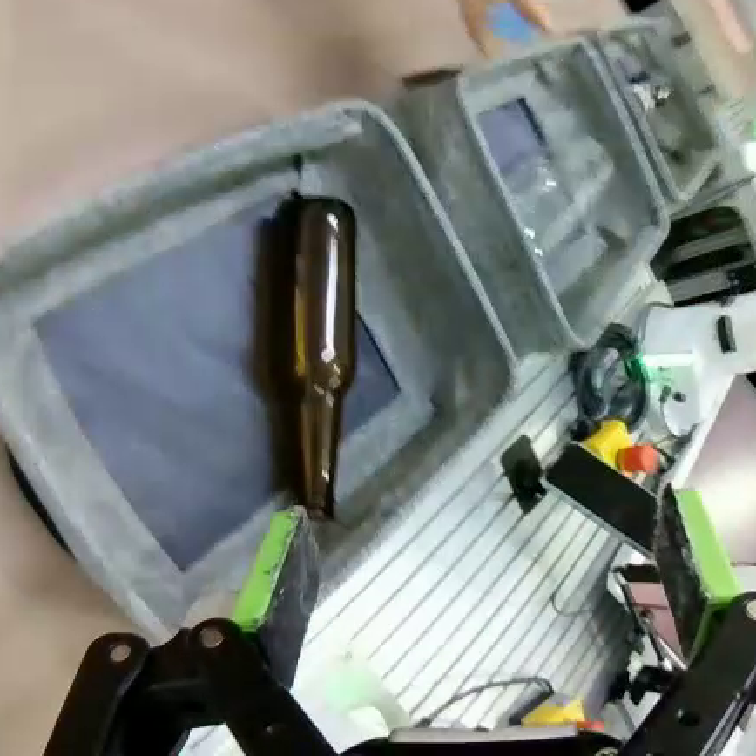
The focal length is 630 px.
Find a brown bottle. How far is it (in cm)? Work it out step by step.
Position in the image: (324, 220)
Endpoints: (324, 199), (324, 514)
Size in pixels = 514 - 199 = 315 px
True size ~ 19.0 cm
Distance = focal length * true size / size in pixels = 630 * 19.0 / 315 = 38.0 cm
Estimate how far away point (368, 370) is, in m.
0.444
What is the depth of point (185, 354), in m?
0.360
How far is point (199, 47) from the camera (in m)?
0.407
